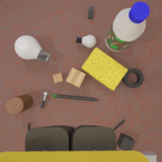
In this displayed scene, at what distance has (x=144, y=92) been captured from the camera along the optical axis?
35.9 centimetres

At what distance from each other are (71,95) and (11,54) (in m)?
0.195

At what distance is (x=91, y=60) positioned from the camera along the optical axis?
33.3 cm

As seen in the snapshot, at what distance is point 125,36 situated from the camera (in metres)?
0.255

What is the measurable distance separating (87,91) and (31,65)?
164 millimetres

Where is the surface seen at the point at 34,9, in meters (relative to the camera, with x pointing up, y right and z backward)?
(0.194, -0.125, -0.365)

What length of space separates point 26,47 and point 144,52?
300mm

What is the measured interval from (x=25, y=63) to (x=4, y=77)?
0.067 metres

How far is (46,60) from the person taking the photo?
32.4 centimetres

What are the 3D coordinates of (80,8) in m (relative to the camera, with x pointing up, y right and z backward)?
(0.198, 0.000, -0.365)

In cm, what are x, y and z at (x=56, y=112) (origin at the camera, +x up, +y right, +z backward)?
(-8.5, -6.4, -36.0)

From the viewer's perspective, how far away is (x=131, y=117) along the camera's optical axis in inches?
14.10

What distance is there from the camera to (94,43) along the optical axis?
13.32 inches

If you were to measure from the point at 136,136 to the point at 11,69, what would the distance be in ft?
1.243

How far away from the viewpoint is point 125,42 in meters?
0.279

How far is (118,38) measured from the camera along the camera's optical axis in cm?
27.3

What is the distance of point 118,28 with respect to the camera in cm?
25.3
